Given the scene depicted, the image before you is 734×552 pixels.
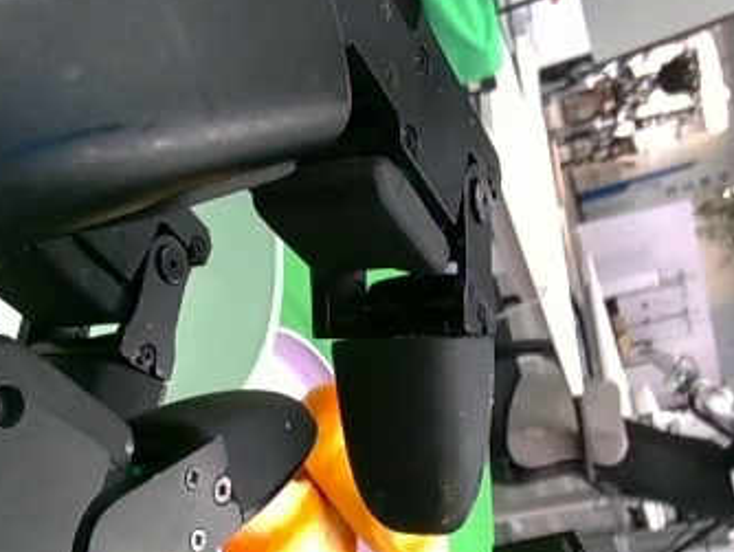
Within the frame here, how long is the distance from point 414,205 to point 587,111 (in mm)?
4948

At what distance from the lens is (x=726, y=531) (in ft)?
7.352

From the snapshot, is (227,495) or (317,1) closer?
(317,1)

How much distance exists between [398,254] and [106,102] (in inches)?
2.70

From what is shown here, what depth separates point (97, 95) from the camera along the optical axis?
66 millimetres

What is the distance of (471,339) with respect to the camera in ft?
0.441

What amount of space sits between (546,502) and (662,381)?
1.759ft

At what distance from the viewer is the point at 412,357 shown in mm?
133

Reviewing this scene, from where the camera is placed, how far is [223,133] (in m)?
0.077

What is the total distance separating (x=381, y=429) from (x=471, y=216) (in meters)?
0.037

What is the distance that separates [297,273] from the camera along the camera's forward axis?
55.5 cm

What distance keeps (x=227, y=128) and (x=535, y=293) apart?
1318 millimetres

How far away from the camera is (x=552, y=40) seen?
2333mm

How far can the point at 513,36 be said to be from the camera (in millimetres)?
1528

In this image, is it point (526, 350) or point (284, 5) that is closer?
point (284, 5)

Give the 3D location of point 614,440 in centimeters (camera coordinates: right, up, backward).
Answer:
(57.6, -38.5, -198.3)

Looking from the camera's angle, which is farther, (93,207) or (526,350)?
(526,350)

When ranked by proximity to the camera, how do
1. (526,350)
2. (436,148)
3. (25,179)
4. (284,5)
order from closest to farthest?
(25,179)
(284,5)
(436,148)
(526,350)

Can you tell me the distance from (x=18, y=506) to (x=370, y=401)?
0.206ft

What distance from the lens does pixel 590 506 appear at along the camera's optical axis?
2.433 meters

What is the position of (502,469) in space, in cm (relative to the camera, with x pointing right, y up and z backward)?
(32.9, -47.2, -206.9)

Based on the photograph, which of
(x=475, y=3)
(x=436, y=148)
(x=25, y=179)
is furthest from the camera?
(x=475, y=3)

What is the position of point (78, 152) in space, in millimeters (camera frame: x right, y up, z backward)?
(-21, 9, -65)
